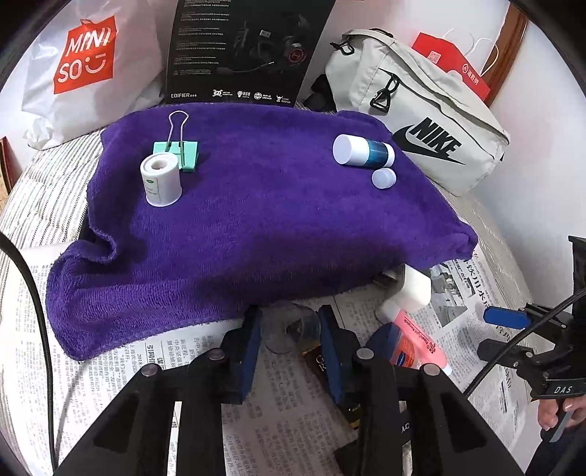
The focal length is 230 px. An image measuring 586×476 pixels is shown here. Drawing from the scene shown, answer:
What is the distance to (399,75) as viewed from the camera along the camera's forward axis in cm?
22.2

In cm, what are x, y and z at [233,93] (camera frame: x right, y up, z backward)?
(-8.5, 24.2, -26.8)

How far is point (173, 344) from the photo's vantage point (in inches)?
4.13

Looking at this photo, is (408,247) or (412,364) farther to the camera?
(408,247)

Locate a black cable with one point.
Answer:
(33, 293)

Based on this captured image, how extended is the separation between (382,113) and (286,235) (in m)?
0.261

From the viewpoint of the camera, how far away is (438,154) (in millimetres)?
281

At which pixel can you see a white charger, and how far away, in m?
[414,286], 0.140 m

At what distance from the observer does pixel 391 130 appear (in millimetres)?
278

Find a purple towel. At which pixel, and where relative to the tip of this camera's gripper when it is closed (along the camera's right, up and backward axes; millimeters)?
(256, 220), offset (-24, 60, -31)

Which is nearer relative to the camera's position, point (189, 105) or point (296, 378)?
point (296, 378)

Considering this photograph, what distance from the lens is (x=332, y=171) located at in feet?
0.738

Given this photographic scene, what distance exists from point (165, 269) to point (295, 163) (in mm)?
160

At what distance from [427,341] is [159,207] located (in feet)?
0.727

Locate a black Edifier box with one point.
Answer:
(249, 51)

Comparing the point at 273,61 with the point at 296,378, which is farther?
the point at 273,61

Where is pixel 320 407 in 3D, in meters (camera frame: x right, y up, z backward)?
(0.017, -0.087, -0.106)

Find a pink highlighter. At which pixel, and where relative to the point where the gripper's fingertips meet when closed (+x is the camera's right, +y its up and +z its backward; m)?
[418,341], offset (0.092, -0.027, -0.003)

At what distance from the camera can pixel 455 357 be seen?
0.145 m

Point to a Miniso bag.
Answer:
(81,70)

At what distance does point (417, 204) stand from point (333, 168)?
0.113 m

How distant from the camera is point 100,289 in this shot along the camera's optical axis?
0.073 m

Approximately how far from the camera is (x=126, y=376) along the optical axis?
0.085 meters
